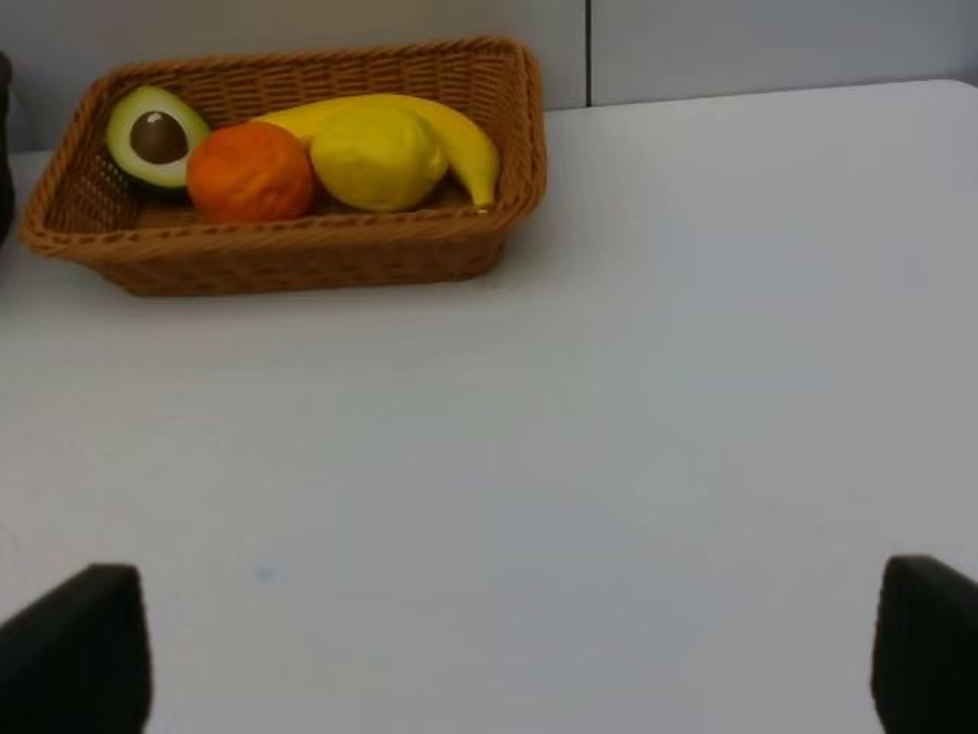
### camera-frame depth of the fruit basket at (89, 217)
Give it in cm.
~56.5 centimetres

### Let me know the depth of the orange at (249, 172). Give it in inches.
~21.2 inches

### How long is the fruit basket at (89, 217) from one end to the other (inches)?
~11.6 inches

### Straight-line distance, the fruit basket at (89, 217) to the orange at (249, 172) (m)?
~0.109 metres

